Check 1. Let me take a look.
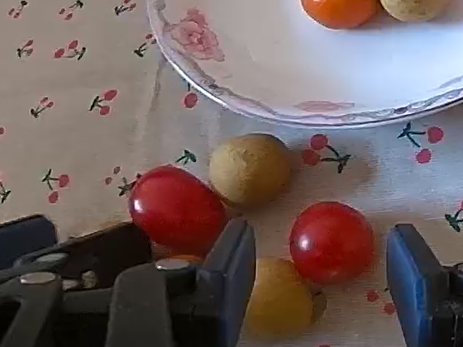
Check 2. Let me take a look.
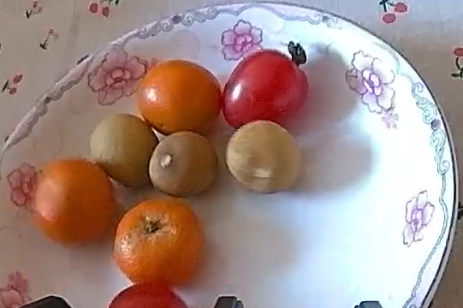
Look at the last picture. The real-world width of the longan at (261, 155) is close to 2.8 centimeters.
